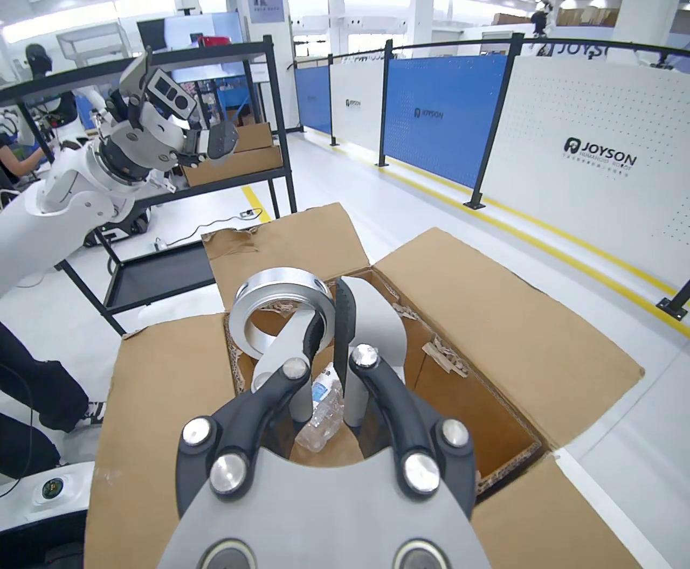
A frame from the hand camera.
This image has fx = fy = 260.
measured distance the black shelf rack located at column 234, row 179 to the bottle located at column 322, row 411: 0.689 m
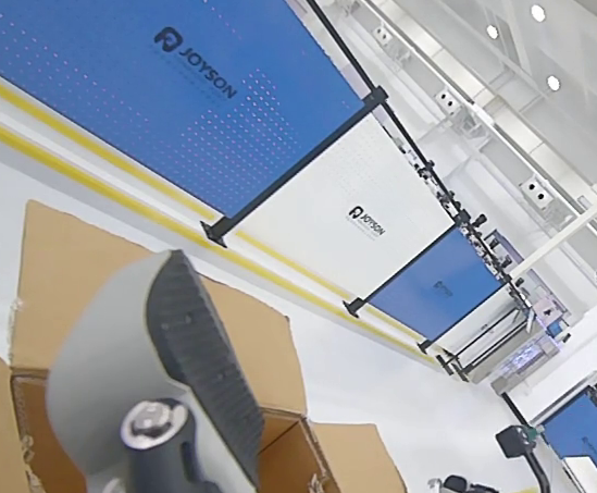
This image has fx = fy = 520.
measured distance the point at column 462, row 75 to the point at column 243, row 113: 9.573 m
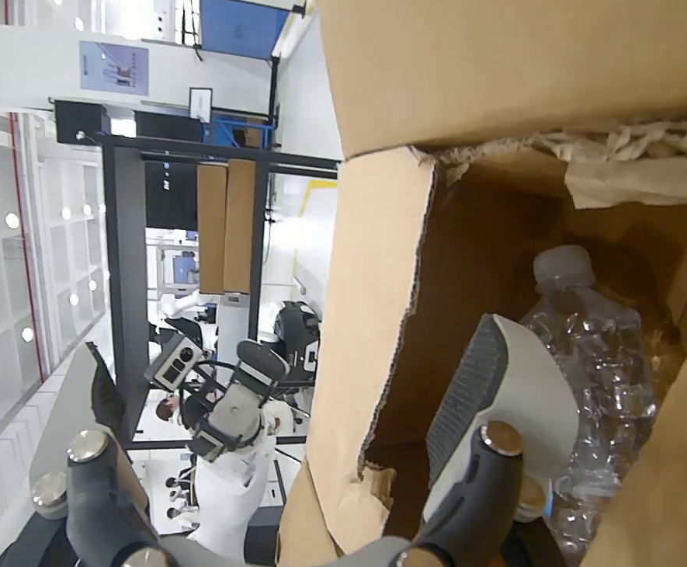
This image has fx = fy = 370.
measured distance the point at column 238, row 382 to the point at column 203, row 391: 0.055 m
